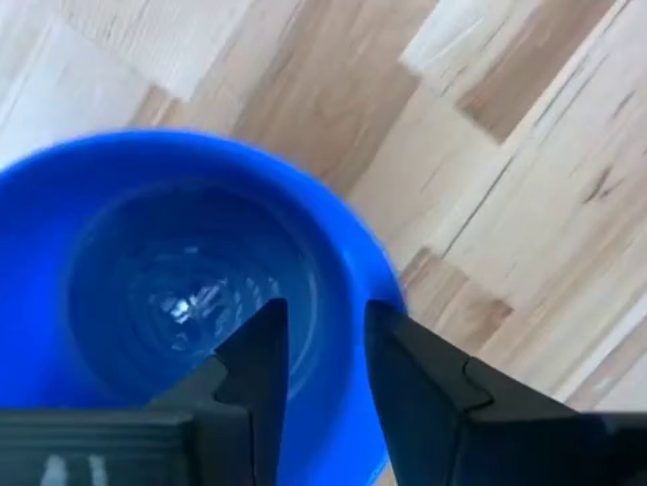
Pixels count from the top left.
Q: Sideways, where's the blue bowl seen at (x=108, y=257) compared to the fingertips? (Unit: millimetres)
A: Left: 67 mm
